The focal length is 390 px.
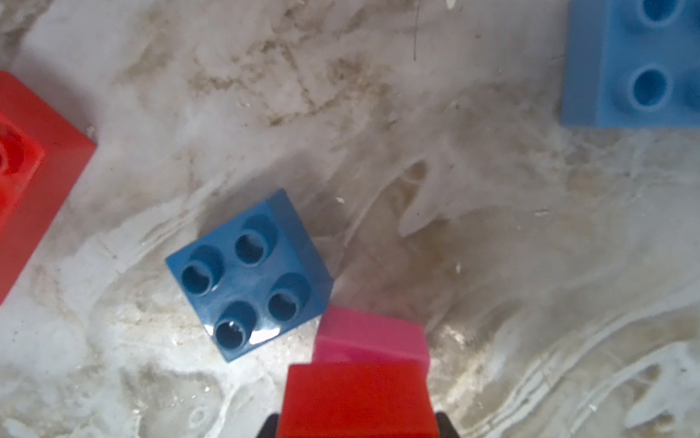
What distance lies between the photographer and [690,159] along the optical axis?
0.108 meters

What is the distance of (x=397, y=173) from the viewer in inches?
4.51

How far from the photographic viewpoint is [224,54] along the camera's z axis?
111mm

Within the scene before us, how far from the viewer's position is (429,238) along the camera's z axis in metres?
0.118

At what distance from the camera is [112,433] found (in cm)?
14.0

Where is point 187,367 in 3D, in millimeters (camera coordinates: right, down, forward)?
(-54, 46, 133)

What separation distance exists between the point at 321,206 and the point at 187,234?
0.140 feet

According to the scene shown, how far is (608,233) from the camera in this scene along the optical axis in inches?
4.48

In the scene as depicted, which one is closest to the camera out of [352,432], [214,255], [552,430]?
[352,432]

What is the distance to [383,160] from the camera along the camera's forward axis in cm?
11.4

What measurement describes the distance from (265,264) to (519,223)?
0.240 ft

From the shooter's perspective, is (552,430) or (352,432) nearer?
(352,432)

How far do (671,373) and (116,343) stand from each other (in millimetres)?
177

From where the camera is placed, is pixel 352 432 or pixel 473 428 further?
pixel 473 428

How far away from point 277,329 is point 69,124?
0.269ft

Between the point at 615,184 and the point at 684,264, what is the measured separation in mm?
31

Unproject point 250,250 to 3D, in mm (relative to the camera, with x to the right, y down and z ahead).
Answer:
(-25, 7, 103)

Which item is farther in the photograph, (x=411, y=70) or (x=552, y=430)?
(x=552, y=430)

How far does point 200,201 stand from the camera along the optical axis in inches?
4.74

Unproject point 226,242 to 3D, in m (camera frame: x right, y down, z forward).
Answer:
(-0.032, 0.006, 0.103)

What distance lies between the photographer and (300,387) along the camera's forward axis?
0.089m

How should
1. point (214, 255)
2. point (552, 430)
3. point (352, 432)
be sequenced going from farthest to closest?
point (552, 430) > point (214, 255) > point (352, 432)
